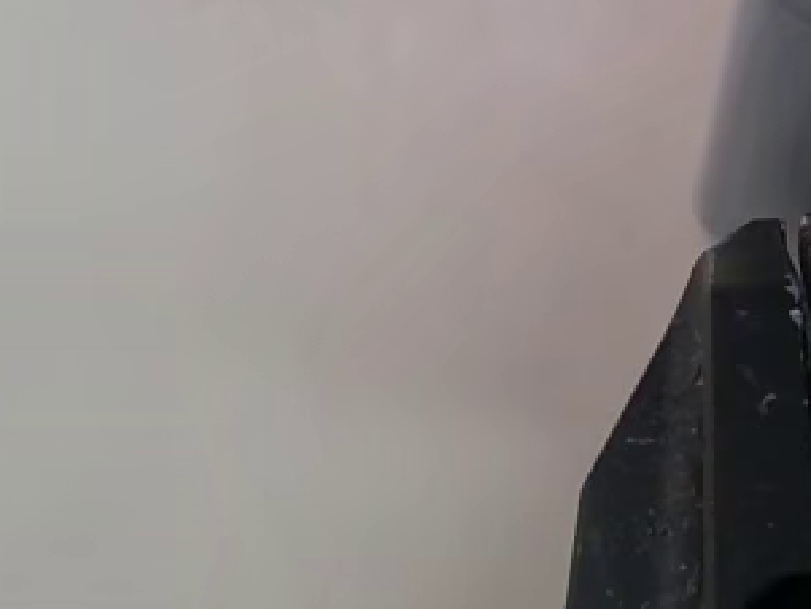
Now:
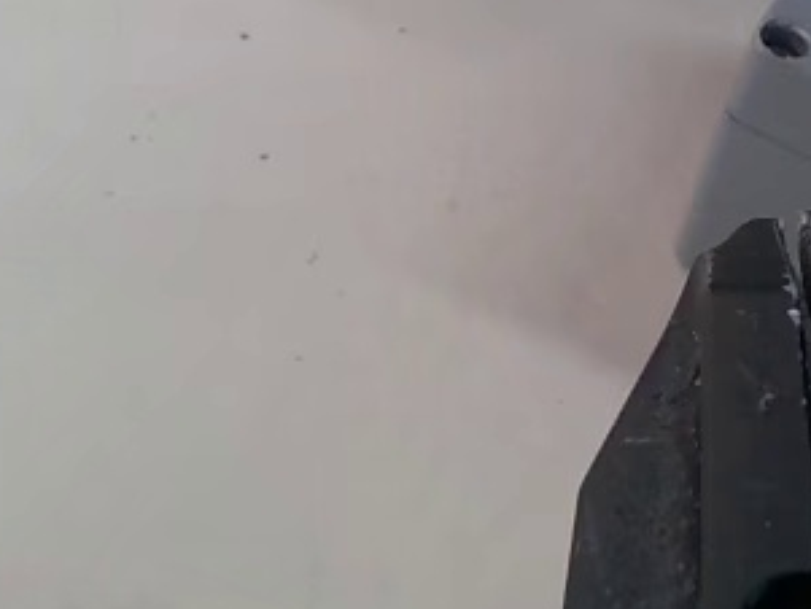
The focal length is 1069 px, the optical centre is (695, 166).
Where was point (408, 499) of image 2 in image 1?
[437, 288]
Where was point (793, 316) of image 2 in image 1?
on the gripper
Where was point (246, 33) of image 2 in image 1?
out of view
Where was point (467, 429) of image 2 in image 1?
[506, 183]
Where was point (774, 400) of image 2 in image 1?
on the gripper
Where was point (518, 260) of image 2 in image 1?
out of view
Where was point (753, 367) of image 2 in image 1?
on the gripper
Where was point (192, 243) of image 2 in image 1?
out of view
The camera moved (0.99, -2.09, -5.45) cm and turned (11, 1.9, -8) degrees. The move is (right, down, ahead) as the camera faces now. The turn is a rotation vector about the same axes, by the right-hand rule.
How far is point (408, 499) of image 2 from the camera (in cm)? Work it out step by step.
Match in image 1: (437, 288)
Lens distortion: small
Corrected for the turn = (437, 288) rotated by (-11, -1.9, 8) degrees = (358, 462)
Parallax in x = 358 - 408 = -50 px
Pixels from centre = 358 - 695 = -337 px
Depth = (focal length · move right - pixels from centre · move ahead) / parallax = (1069 · 0.99 - (-337) · (-5.45)) / (-50) = (1058.31 - 1836.65) / (-50) = -778.34 / (-50) = 15.6 cm
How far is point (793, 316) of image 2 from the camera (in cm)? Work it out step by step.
Match in image 1: it moves with the camera, so can't triangulate
Depth by eye ≈ 7.5 cm
